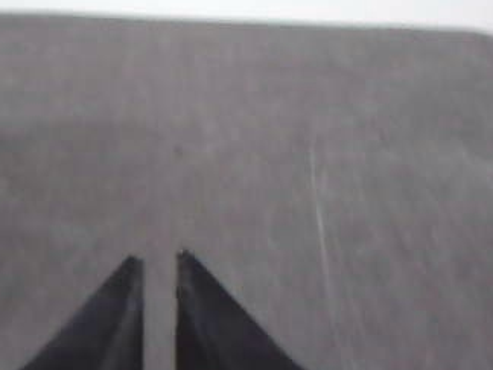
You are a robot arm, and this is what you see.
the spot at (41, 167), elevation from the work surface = 0.0cm
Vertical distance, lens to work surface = 22.9cm
